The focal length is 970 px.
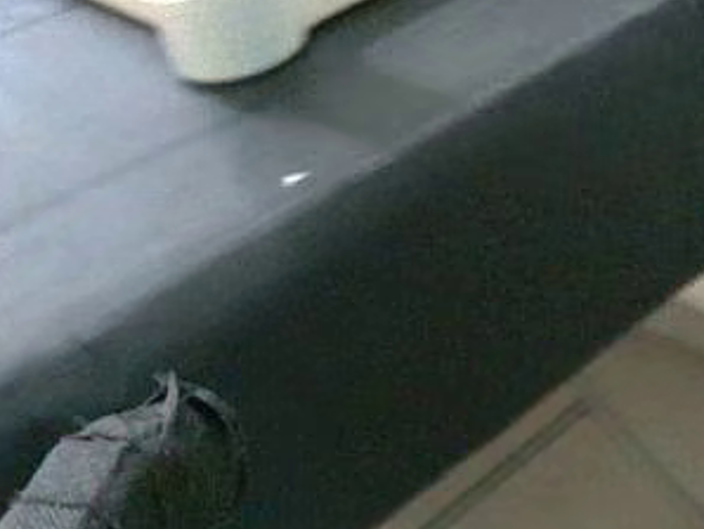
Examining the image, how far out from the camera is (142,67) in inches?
16.19

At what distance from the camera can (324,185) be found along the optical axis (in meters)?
0.304

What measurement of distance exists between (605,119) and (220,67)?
0.477 feet

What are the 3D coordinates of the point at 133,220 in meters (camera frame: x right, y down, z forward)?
(-0.068, -0.014, 0.315)

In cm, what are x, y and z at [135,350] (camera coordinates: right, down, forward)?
(-5.8, 2.4, 27.0)

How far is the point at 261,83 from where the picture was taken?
1.218ft

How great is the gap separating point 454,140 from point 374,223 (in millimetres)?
39

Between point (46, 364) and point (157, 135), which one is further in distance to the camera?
point (157, 135)

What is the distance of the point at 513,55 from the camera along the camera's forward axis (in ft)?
1.101

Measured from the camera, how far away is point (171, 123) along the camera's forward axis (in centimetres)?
36.2

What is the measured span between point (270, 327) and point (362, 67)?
0.408 ft

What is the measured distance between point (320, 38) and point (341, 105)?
60mm

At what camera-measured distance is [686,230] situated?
1.164ft

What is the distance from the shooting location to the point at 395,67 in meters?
0.354

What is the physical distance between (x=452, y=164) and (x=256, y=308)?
78 millimetres

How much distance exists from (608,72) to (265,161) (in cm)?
11.9

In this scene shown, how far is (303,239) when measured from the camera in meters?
0.292

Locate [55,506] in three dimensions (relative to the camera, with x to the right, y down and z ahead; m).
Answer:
(-0.023, 0.019, 0.077)

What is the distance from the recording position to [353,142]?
0.319 meters
